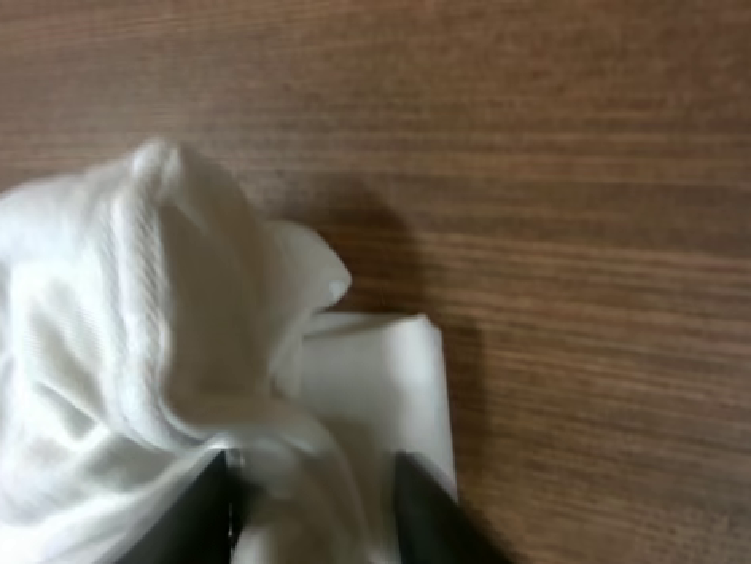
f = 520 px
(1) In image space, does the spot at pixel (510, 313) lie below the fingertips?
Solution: no
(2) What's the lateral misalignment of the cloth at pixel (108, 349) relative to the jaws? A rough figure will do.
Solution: left: 0.04 metres
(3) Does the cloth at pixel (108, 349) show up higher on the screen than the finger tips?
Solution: yes
